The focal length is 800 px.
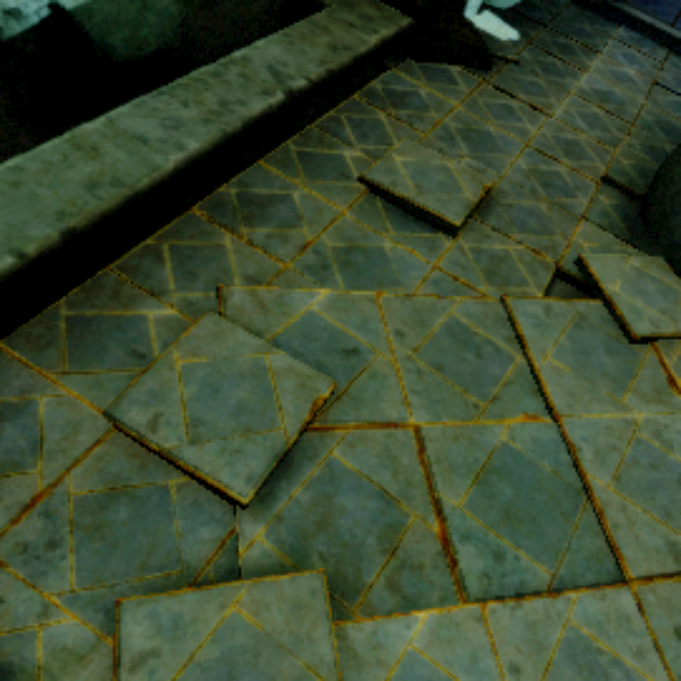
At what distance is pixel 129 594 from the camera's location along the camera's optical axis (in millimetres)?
4602

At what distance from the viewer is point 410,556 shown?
5.08 m

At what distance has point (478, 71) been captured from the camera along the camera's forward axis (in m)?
9.66

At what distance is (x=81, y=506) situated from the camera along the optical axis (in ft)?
15.8

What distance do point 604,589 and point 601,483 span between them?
732 mm

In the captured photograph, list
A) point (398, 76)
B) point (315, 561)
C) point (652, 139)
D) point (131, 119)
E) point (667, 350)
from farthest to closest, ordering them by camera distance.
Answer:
point (652, 139) > point (398, 76) > point (667, 350) > point (131, 119) > point (315, 561)

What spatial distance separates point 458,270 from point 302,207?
1457 millimetres

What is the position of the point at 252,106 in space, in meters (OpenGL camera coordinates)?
(-0.71, 1.94, -6.49)

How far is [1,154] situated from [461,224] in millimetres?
7655

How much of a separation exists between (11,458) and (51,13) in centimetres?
502

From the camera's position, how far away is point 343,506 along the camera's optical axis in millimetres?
5185

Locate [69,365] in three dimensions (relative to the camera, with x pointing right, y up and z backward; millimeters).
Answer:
(-1631, -89, -5352)

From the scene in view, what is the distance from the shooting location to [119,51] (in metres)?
7.67

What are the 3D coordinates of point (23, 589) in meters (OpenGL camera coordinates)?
(-1.49, -1.13, -4.48)

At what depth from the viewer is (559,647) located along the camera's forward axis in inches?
192

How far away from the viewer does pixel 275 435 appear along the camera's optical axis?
5.26 meters

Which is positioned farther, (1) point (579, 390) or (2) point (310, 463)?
(1) point (579, 390)

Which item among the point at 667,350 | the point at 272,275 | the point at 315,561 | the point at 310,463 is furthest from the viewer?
the point at 667,350

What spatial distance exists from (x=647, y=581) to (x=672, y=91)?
8324 millimetres

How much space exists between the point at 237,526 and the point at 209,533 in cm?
15

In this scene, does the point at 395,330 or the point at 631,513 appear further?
the point at 395,330

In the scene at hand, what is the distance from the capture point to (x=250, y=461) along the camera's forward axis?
16.8 ft

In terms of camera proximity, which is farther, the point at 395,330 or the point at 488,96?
the point at 488,96
